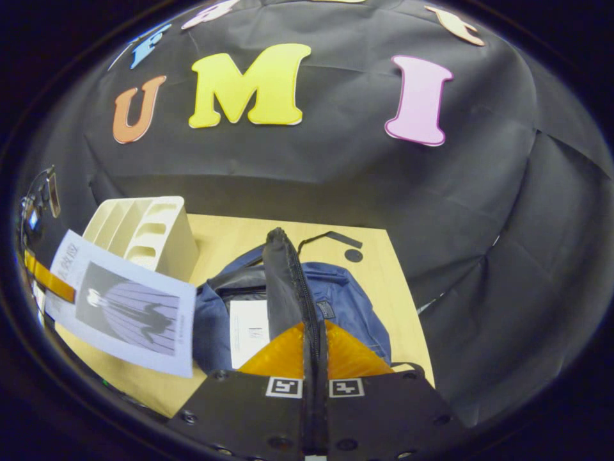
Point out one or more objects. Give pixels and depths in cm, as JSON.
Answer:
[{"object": "bookshelf", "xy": [144, 230], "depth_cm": 39.9}, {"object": "open blue schoolbag", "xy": [349, 301], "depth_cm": 43.6}]

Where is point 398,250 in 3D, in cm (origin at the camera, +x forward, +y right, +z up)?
(72.8, 34.1, -7.8)

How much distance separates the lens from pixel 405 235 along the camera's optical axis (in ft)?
2.244

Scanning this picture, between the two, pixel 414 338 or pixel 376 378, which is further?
pixel 414 338

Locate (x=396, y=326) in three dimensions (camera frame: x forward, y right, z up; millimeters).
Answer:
(423, 215, -257)

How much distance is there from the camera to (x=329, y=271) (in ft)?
1.637

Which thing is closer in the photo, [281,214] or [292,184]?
[292,184]

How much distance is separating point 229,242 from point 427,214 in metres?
0.649

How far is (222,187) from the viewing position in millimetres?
653

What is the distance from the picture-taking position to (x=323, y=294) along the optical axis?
0.456 m

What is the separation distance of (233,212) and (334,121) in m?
0.489

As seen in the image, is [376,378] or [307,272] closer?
[376,378]

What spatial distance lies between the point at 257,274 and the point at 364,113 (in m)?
0.530

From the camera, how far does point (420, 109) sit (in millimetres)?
399

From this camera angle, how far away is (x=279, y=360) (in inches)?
3.34

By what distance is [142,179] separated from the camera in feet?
2.070

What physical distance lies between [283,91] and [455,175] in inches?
21.92

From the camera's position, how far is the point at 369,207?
2.177ft
